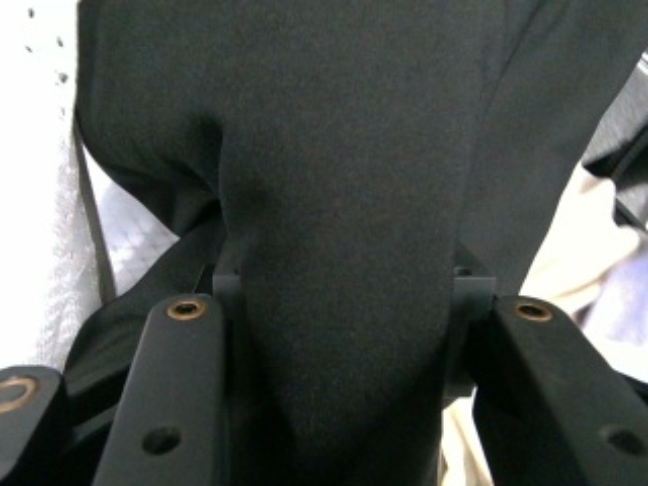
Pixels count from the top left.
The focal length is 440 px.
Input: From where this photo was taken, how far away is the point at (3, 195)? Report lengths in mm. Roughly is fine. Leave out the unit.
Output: 151
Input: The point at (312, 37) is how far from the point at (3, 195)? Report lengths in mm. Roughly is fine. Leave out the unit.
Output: 142
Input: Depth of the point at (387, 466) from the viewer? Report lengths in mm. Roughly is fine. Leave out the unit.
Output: 78
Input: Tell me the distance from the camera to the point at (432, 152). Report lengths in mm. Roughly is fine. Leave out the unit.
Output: 68
